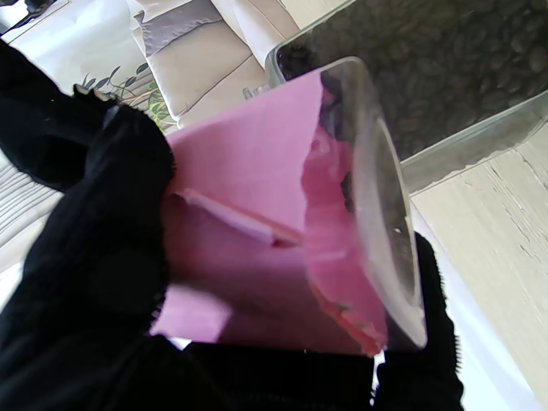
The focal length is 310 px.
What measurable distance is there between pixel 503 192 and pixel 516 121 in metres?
0.126

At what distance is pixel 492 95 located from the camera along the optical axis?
0.481 feet

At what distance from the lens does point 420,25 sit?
0.145m

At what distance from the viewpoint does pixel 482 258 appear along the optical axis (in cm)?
36.0

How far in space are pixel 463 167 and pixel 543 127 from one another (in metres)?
0.057

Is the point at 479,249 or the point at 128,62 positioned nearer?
the point at 479,249

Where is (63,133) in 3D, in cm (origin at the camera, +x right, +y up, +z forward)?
(-13.2, 4.5, 18.7)

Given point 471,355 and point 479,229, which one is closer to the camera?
point 479,229

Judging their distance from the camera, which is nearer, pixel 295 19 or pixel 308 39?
pixel 308 39

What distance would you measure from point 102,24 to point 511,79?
1.047m

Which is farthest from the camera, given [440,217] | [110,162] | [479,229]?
[440,217]

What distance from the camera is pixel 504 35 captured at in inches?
5.53

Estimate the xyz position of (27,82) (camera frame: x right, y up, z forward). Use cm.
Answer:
(-15.7, 7.8, 18.8)

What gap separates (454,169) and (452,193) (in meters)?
0.196

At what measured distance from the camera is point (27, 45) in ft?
2.979

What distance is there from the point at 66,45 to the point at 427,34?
105.4cm

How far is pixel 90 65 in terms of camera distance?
77.2 cm

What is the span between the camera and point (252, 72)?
0.631 metres

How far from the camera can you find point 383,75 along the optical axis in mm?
145

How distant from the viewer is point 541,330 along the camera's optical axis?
1.024 feet

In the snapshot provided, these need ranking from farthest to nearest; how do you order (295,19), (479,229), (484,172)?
(295,19)
(479,229)
(484,172)

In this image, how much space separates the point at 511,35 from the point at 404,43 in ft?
0.144

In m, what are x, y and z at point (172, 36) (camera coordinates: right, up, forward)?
(-0.235, 0.390, 0.713)
